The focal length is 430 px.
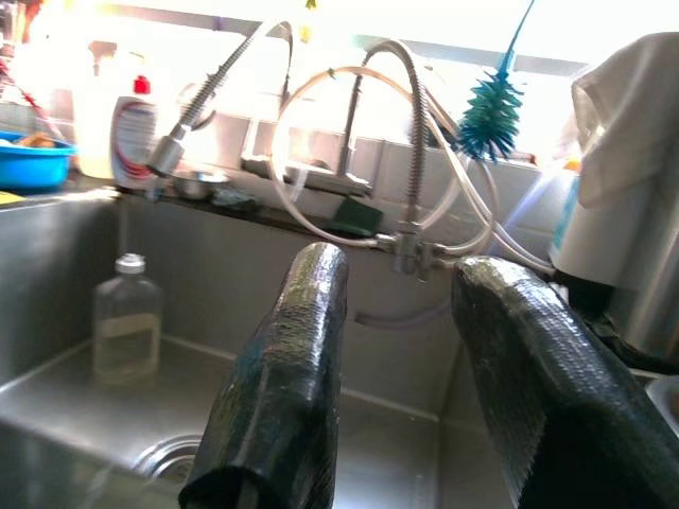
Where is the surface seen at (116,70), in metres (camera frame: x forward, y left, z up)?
(0.624, 0.333, 0.264)

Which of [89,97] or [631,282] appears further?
[89,97]

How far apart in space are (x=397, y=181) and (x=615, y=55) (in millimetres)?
272

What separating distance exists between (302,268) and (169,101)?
2.053 feet

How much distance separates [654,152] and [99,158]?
0.70 m

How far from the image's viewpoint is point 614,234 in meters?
0.43

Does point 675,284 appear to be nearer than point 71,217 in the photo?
Yes

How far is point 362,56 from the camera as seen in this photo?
57.3 centimetres

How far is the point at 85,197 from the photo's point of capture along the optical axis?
1.857ft

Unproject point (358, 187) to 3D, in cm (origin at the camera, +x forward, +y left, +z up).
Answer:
(57.3, -2.2, 8.3)

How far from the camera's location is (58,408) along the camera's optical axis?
50.3 centimetres

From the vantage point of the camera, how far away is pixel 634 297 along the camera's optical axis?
35.3cm

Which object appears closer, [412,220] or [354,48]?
[412,220]

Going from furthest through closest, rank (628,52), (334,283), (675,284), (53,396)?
(53,396) → (628,52) → (675,284) → (334,283)

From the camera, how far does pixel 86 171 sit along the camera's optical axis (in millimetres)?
639

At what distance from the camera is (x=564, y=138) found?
536 mm

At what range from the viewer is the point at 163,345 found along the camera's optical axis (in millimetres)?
657

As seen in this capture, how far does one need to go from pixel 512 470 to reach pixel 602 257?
44.4 centimetres

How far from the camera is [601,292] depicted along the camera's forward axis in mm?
458

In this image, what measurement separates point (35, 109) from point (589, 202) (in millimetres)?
778

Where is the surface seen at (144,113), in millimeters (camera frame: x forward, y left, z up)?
(601, 280, 192)

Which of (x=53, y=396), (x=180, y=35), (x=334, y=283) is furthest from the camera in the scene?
(x=180, y=35)

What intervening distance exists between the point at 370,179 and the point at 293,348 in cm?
52.7
